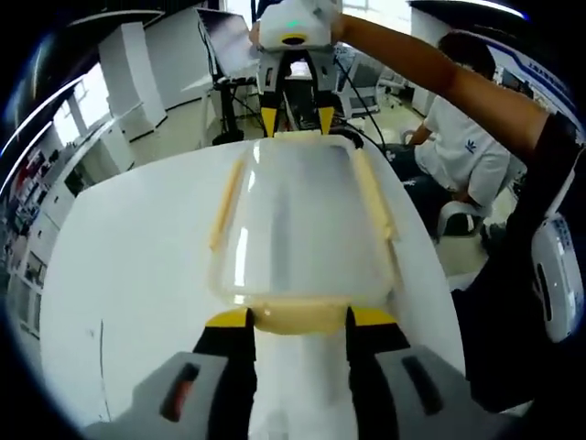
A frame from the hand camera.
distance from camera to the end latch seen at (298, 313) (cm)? about 10.6 centimetres
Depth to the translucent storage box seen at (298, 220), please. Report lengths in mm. about 168 millimetres
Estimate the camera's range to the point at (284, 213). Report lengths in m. about 0.173 metres
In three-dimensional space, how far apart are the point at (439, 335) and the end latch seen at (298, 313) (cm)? about 21.5 centimetres
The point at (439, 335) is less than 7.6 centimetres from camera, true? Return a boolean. false
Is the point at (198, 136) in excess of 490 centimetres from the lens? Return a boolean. false
